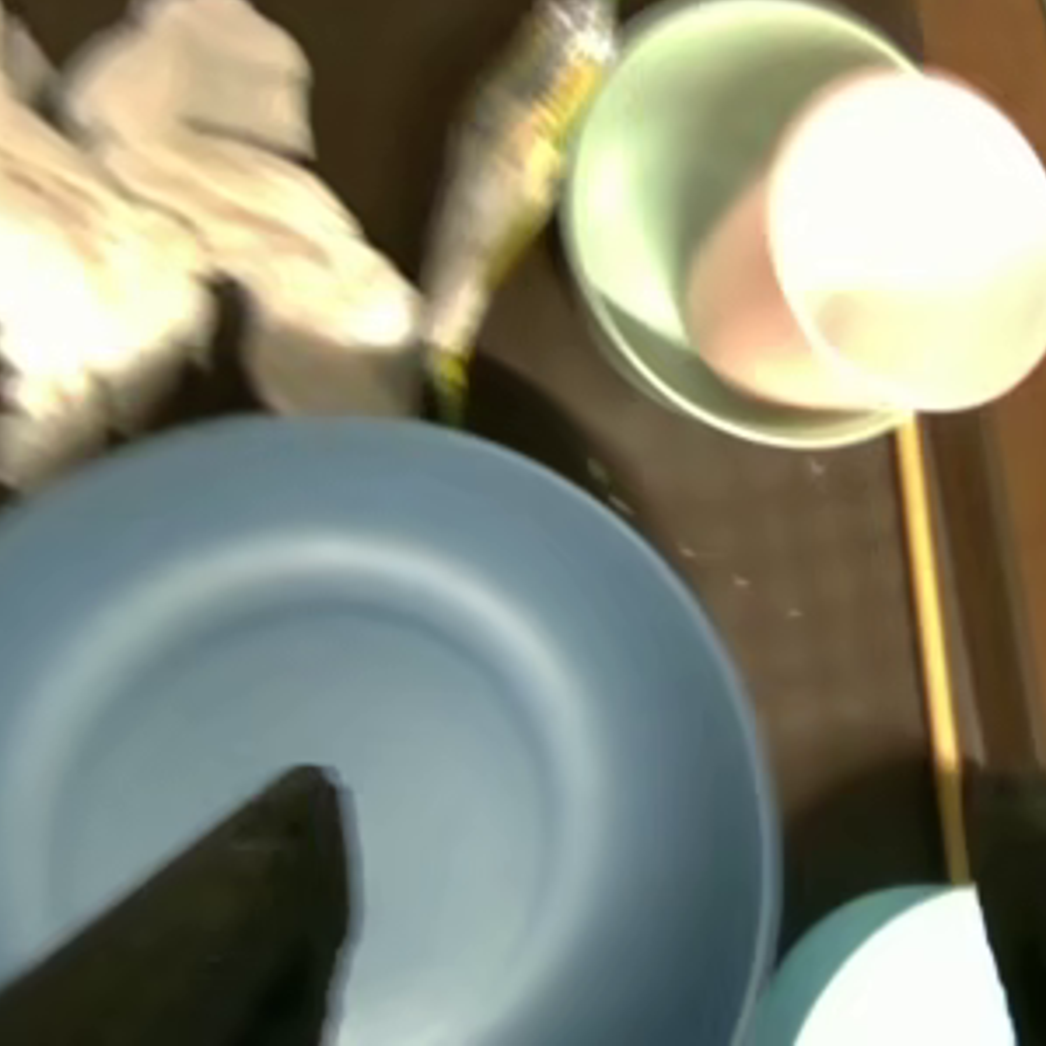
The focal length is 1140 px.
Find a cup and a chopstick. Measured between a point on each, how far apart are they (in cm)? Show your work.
Cup: pixel (879, 274), depth ≈ 28.3 cm
Chopstick: pixel (918, 526), depth ≈ 33.3 cm
Difference in the image plane ≈ 7.1 cm
Depth difference = 33.3 − 28.3 = 5.0 cm
Straight-line distance = √(difference in the image plane² + depth difference²) = √(7.1² + 5.0²) = 8.7 cm
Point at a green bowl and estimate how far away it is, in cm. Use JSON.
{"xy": [739, 47], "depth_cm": 30.7}
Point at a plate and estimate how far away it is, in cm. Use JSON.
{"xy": [330, 592], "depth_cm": 27.5}
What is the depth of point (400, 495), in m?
0.263
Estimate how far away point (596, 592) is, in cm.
27.5
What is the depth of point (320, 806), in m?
0.087
